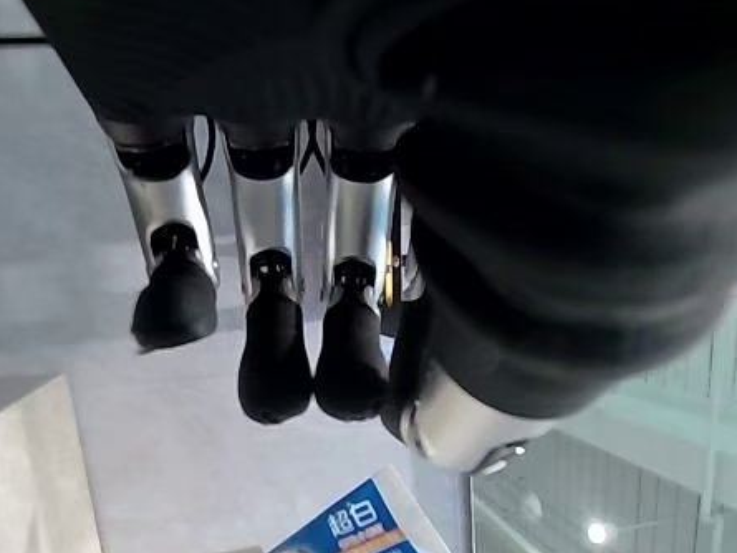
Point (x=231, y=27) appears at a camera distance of 2.6 inches.
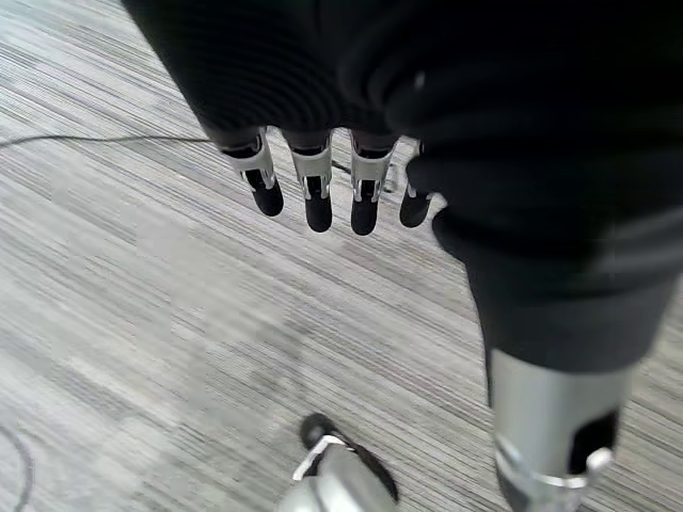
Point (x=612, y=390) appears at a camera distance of 3.4 inches.
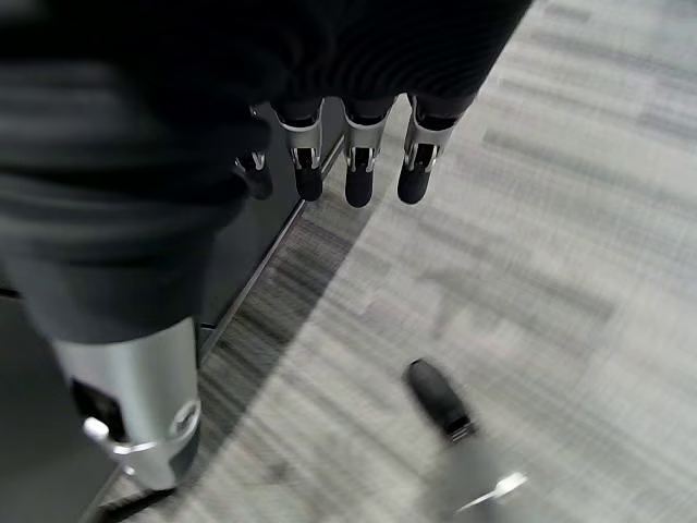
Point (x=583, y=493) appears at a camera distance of 19.2 inches.
